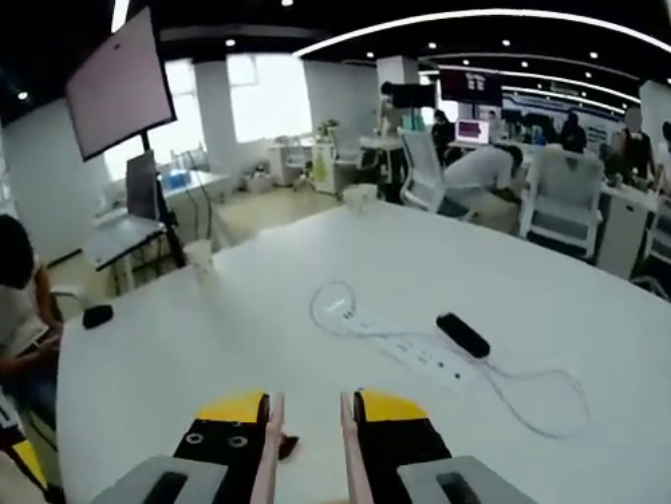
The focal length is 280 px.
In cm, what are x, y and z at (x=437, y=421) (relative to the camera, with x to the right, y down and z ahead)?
(13.7, 21.7, 30.5)

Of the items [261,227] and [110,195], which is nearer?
[110,195]

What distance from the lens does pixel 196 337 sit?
1.570 feet

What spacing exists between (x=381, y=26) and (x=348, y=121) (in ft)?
8.78

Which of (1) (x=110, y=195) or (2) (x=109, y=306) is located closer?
(2) (x=109, y=306)

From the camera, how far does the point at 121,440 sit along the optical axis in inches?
10.12

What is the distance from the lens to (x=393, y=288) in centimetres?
58.9

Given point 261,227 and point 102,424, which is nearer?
point 102,424

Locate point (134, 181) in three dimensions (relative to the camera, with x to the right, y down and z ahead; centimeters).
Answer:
(-71.9, -26.4, 81.9)

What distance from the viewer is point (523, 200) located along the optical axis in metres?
1.54

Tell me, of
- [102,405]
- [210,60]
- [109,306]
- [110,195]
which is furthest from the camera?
[210,60]

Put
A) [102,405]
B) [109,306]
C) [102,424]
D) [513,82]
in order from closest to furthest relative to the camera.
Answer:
[102,424] < [102,405] < [109,306] < [513,82]

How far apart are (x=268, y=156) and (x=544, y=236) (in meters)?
4.47

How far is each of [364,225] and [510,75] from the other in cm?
650.5

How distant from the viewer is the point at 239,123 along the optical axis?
14.675 ft

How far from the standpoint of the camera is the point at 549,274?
576 millimetres

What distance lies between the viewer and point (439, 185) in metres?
1.72

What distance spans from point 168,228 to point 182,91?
426.7cm

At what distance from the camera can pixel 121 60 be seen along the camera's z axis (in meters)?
0.48

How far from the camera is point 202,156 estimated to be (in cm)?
424.4

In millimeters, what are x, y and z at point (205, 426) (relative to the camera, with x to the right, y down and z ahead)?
(-37, 51, 64)

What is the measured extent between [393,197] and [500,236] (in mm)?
2845

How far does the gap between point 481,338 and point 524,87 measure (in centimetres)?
687.9
